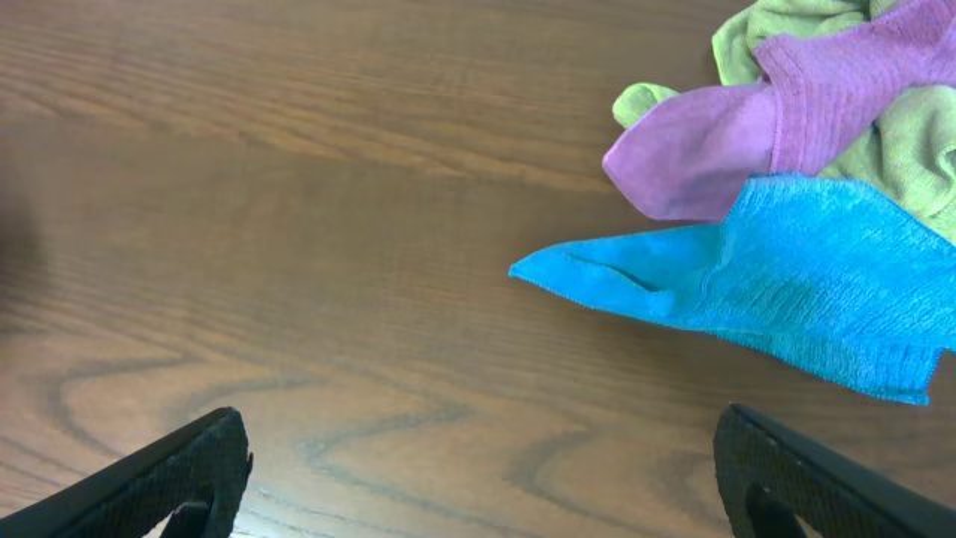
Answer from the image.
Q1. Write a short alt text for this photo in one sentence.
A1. Crumpled blue, purple and green cloths lie on a brown wood-grain surface, with two dark gripper fingers in the lower corners.

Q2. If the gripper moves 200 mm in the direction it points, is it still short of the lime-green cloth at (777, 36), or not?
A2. yes

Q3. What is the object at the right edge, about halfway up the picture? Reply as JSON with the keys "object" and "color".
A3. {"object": "cloth", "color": "blue"}

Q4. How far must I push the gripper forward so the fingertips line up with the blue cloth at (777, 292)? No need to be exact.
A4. 226 mm

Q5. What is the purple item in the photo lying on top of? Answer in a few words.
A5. the green cloth

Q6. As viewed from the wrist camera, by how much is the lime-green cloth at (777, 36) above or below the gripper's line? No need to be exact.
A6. 79 mm up

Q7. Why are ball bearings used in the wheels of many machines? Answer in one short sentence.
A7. They reduce friction so the wheels can turn smoothly.

